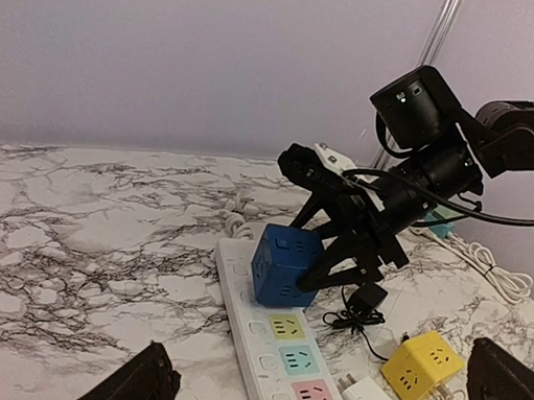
What horizontal direction in the frame should the white power strip located at (291, 386) be shifted so that it lines up with the gripper?

right

The spot occupied by the white power strip located at (291, 386) is where the blue cube located at (287, 251) needs to end up; what move in the camera's left/right, up/down and forward/back directions gets it there? In mm, please.

right by 4, down by 117, back by 50

